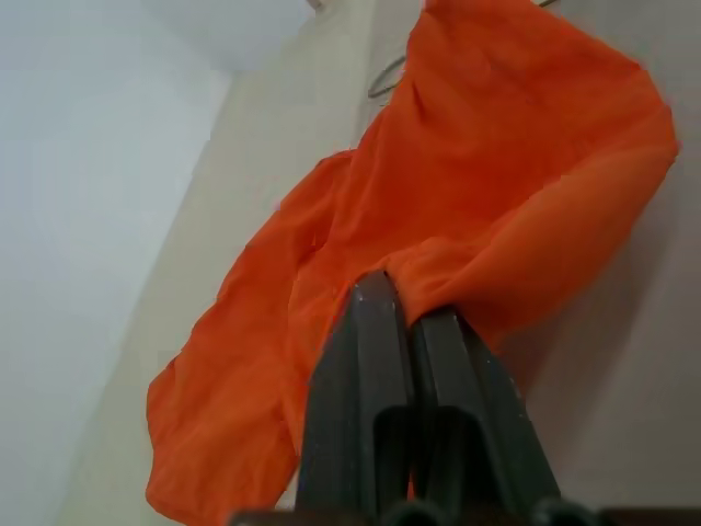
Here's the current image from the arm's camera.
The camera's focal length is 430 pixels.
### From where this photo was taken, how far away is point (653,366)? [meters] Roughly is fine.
0.20

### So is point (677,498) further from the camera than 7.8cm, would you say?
Yes.

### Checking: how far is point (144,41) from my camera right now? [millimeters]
870

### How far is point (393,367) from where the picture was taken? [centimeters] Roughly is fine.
6

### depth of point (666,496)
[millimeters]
179

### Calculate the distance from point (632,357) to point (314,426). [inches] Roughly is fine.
8

